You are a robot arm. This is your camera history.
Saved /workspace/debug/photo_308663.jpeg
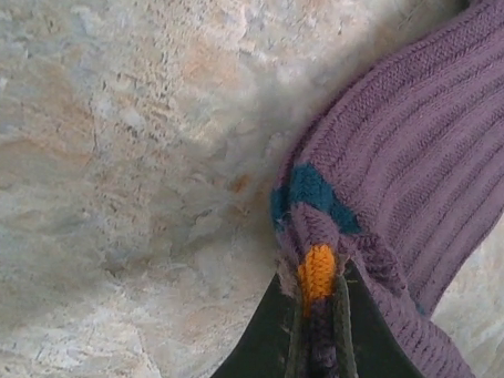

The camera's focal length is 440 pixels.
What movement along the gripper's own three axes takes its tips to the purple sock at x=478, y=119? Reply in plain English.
Approximately 0.052 m to the right, 0.013 m up and 0.055 m forward.
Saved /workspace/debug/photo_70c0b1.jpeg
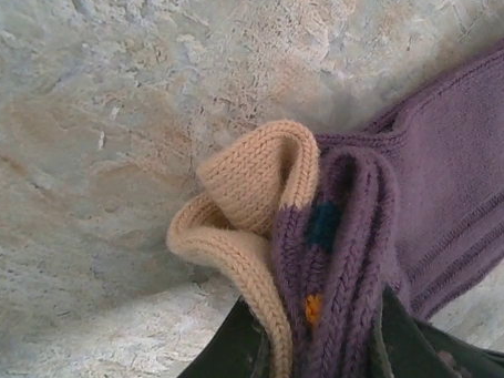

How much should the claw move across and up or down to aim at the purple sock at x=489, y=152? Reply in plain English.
Shift 0.054 m to the right and 0.006 m up.
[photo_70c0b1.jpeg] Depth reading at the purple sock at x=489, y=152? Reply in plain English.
0.134 m from the camera.
